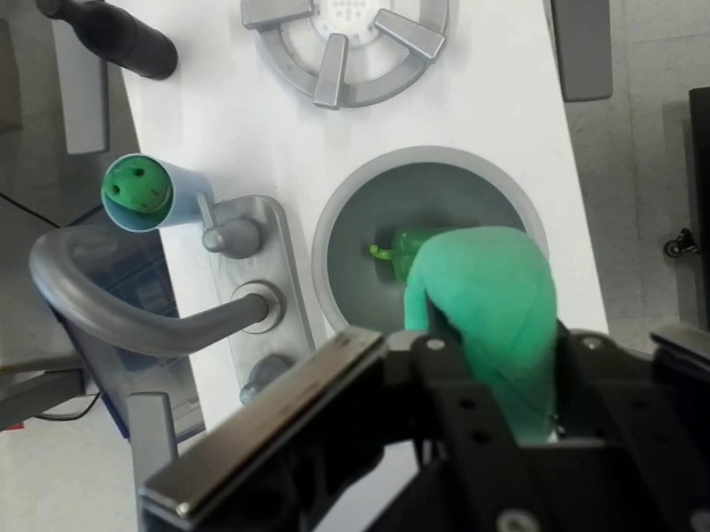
Point to the cup. (188, 198)
Would the spot at pixel (1, 409) be farther from the viewpoint than the sink at (369, 196)? Yes
Find any toy. Give the pixel, then the depth in centimeters. (137, 185), 33.7 cm
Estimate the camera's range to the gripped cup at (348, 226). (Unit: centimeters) I can't spot any gripped cup.
